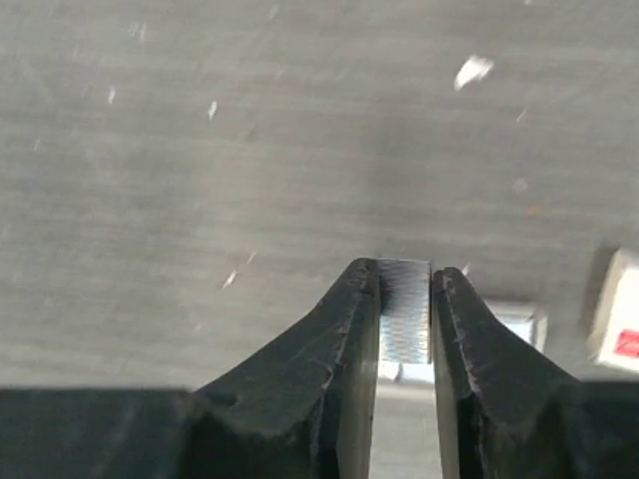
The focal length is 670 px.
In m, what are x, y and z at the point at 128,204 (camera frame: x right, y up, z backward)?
(-0.063, 0.012, -0.233)

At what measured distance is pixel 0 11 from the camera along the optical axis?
22.8cm

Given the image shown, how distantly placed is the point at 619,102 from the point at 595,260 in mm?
49

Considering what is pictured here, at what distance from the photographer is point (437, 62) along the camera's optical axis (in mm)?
193

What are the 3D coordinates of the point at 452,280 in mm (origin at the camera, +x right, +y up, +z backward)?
(27, -8, -131)

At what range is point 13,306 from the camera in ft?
0.84

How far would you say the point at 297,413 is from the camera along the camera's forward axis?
0.231 ft

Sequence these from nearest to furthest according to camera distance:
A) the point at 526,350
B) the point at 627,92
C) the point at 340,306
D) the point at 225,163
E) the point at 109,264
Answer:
the point at 526,350 < the point at 340,306 < the point at 627,92 < the point at 225,163 < the point at 109,264

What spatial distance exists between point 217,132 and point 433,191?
0.07 m

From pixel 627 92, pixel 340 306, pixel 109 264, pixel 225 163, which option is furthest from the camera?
pixel 109 264

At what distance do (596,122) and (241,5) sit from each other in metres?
0.11

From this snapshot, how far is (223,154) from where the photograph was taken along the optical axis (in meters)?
0.22

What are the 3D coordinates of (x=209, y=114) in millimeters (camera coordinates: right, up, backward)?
(-34, 40, -217)

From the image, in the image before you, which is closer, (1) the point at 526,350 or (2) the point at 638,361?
(1) the point at 526,350

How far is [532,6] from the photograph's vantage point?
0.18 metres

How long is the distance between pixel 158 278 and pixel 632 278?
154 mm

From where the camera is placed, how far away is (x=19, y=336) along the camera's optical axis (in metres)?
0.26

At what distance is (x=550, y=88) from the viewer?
18.6 centimetres

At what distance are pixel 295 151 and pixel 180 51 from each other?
0.05 meters

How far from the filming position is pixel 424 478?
0.758 feet

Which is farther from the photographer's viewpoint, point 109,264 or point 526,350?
point 109,264

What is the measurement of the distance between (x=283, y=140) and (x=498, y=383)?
145 millimetres

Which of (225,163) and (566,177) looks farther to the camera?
(225,163)
